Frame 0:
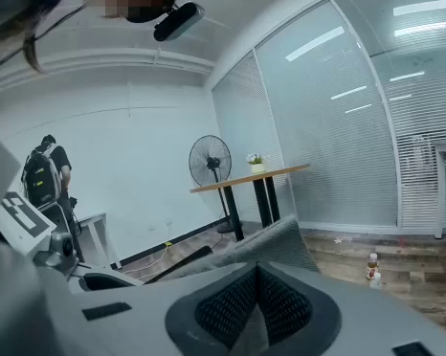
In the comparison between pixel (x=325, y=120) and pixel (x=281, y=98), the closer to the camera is pixel (x=325, y=120).
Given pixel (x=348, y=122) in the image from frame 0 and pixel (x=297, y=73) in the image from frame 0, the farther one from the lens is pixel (x=297, y=73) in the image from frame 0.
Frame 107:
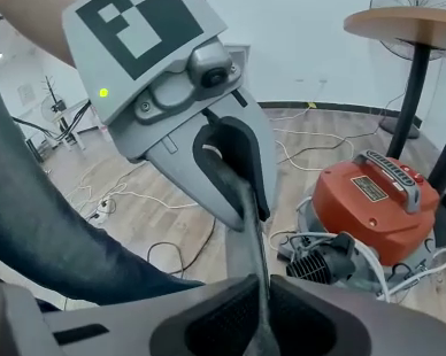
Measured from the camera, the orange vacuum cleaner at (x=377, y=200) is 19.6 cm away.
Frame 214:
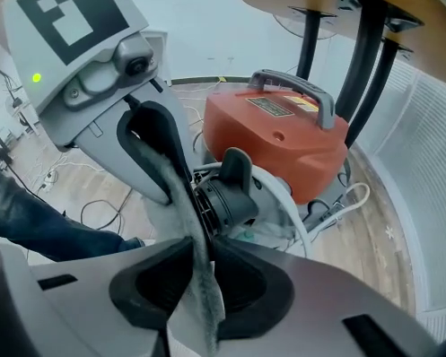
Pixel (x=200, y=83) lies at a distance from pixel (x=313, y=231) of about 198.2 cm.
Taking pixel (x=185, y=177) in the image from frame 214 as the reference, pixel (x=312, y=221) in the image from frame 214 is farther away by 4.2 cm.
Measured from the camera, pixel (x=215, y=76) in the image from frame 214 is 153.4 cm away.
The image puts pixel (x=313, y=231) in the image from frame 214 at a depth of 16.7 cm.
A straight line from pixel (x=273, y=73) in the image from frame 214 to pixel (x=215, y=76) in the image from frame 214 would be 184.2 cm long.
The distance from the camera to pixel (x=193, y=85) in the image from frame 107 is 10.7 cm.
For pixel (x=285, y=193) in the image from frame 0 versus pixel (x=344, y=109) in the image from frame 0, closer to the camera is pixel (x=344, y=109) in the image from frame 0.
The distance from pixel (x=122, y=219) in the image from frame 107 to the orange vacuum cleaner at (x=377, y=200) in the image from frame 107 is 116.4 cm.
